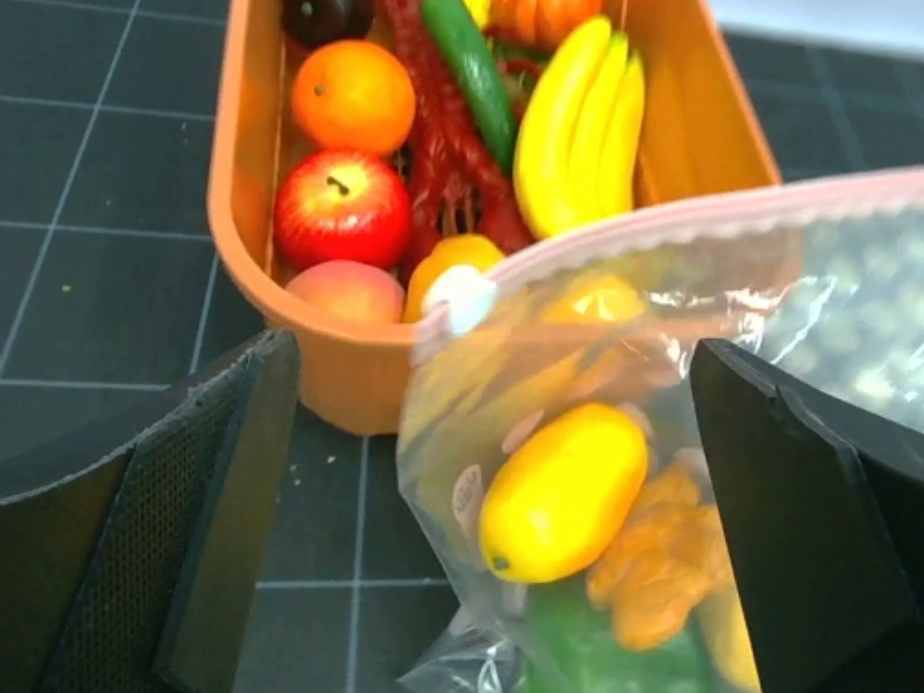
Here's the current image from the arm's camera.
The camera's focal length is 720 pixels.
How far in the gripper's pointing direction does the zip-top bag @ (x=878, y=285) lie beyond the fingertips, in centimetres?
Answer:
Something like 7.7 centimetres.
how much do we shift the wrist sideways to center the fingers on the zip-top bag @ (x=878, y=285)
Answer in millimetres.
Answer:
Approximately 135 millimetres right.
